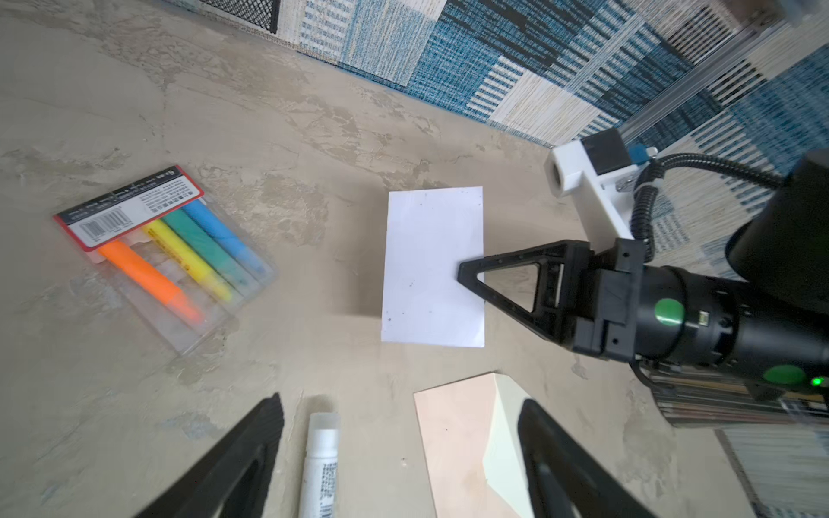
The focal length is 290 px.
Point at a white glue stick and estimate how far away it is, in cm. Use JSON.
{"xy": [324, 425], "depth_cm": 23.0}
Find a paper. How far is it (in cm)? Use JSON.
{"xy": [433, 311], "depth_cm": 23.6}
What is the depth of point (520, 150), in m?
0.64
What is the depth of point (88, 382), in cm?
19.8
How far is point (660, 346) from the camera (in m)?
0.18
